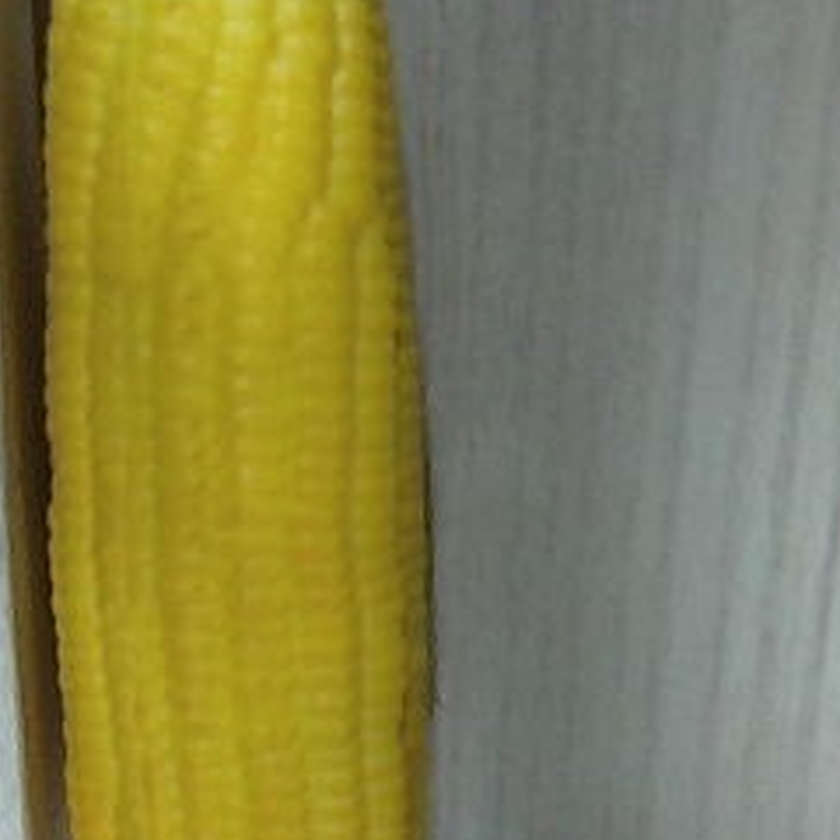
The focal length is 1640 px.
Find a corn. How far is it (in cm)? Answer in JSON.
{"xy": [229, 281], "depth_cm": 14.9}
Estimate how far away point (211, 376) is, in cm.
15.1
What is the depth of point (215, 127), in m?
0.144
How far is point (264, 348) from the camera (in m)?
0.152
